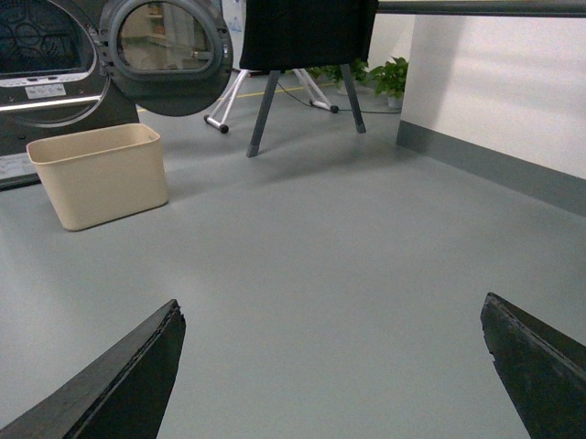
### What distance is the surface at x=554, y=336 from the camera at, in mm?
79 mm.

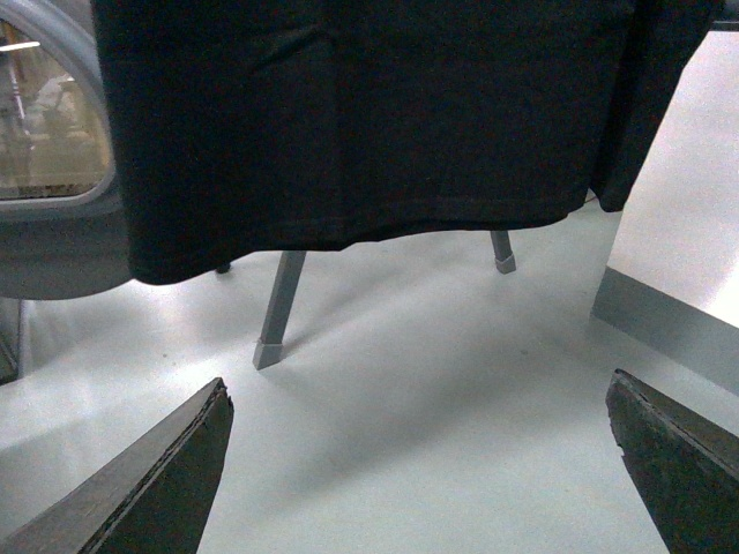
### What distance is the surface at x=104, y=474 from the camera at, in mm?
69 mm.

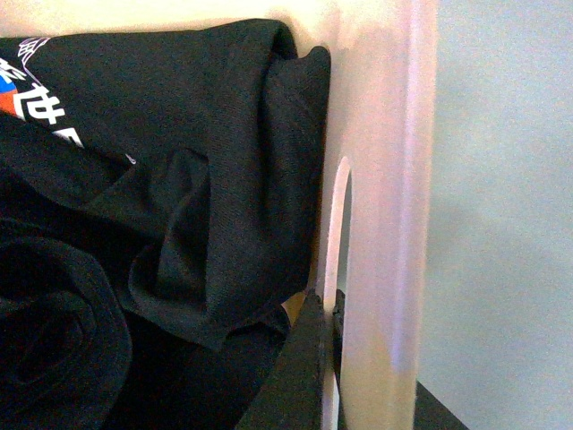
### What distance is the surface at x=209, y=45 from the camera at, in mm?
158 mm.

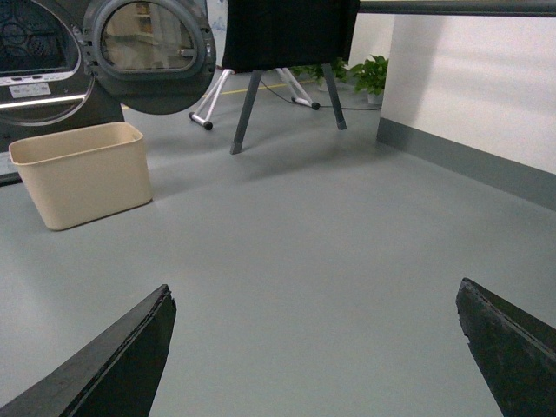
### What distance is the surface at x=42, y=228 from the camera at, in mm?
1060 mm.

